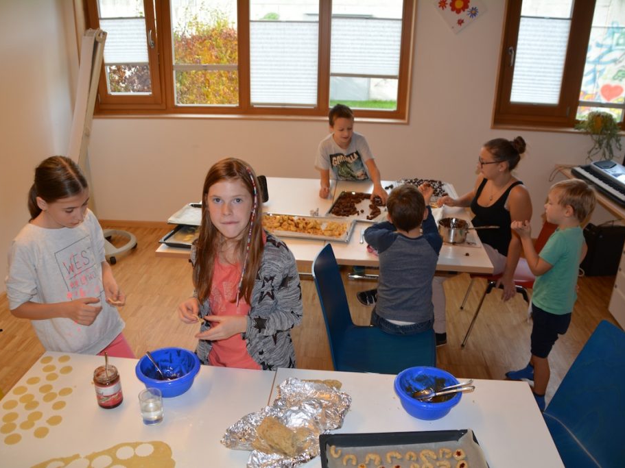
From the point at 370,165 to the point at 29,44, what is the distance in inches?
107

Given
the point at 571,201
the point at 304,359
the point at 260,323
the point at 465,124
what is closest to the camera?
the point at 260,323

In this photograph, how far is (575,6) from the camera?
412cm

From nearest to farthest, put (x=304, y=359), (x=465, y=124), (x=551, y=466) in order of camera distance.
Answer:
(x=551, y=466)
(x=304, y=359)
(x=465, y=124)

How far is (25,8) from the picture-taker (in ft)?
12.0

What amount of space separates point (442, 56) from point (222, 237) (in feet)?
10.5

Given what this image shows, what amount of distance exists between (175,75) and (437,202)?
2.78 metres

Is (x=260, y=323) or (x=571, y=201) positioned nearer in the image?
(x=260, y=323)

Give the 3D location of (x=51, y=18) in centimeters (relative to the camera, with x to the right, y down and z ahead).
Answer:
(-212, -175, 402)

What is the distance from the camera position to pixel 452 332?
10.6 feet

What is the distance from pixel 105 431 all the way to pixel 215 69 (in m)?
3.78

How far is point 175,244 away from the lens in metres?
2.49

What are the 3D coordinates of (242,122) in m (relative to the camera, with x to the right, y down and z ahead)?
(-0.63, -1.00, 4.48)

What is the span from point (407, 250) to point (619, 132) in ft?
10.2

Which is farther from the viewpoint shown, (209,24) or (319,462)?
(209,24)

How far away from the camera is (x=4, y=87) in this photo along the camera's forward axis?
11.3 feet

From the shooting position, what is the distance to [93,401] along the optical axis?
1.44m

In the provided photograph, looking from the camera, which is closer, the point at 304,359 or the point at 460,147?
the point at 304,359

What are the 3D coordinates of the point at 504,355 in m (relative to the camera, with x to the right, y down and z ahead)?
(1.15, 0.73, 3.01)

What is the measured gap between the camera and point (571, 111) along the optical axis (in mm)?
4398

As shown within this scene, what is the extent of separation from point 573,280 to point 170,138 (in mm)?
3514

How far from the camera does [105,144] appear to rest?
4568mm

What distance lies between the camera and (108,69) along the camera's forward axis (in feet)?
14.9
